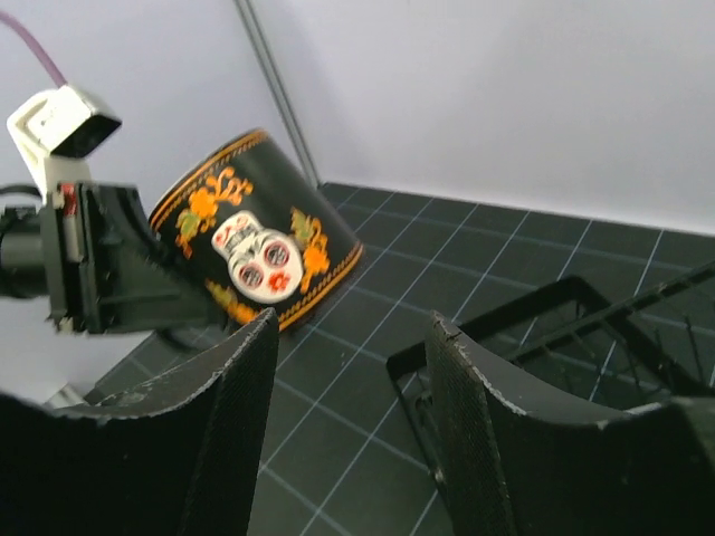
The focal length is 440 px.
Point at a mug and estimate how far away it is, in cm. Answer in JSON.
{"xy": [259, 237], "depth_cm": 26.4}
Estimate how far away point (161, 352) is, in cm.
81.9
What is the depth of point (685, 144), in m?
0.61
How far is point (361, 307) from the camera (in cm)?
75.6
